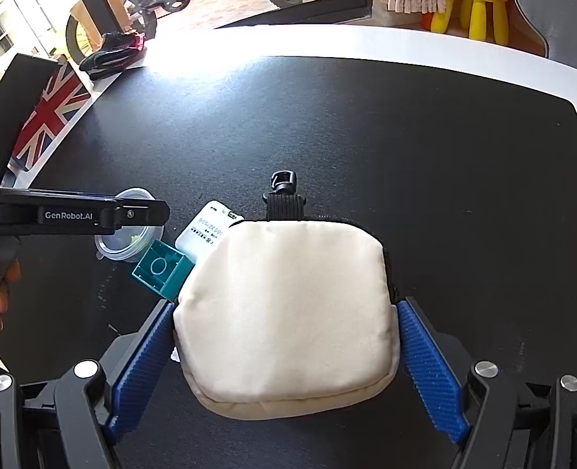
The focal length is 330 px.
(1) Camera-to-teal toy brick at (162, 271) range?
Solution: approx. 20.2 cm
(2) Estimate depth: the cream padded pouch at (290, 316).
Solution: approx. 10.6 cm
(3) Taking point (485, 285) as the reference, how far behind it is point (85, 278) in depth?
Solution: approx. 6.4 cm
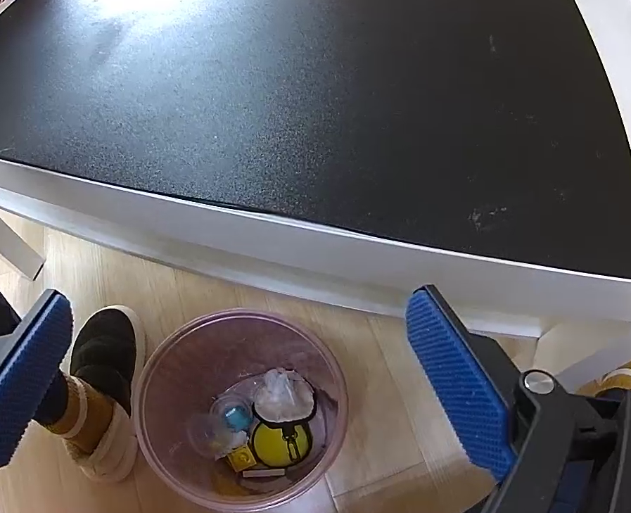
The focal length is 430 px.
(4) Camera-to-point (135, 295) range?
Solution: approx. 68.4 cm
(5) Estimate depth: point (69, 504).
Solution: approx. 51.2 cm
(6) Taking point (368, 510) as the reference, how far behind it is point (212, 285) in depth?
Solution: approx. 17.1 cm
